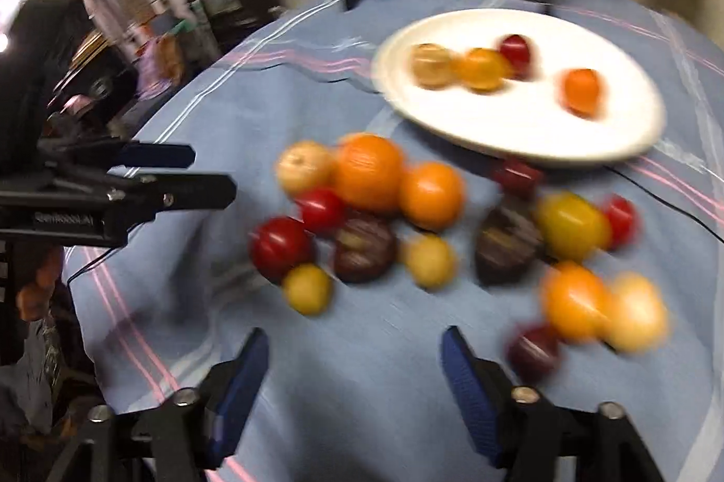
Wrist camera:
- check: width of the yellow-green round fruit near 307,287 < 67 millimetres?
- yes
- What's the depth to the white plate?
- 206 millimetres
- what depth is the blue cloth at
- 125 millimetres
- The orange fruit near 367,163: how wide?
- 37 millimetres
